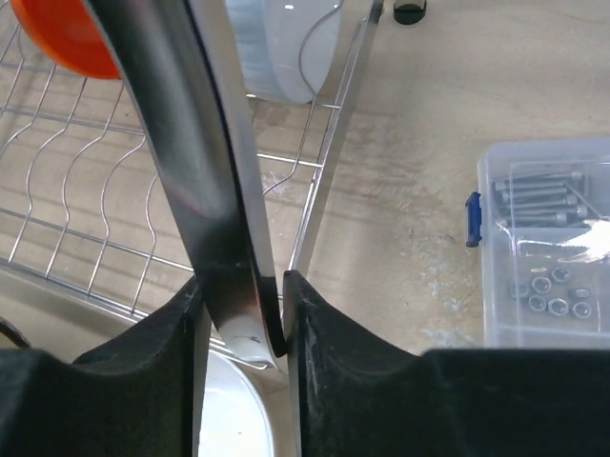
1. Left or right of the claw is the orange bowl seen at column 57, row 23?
Left.
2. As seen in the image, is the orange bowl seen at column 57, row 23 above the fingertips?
Yes.
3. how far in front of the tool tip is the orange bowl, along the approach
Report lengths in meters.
0.221 m.
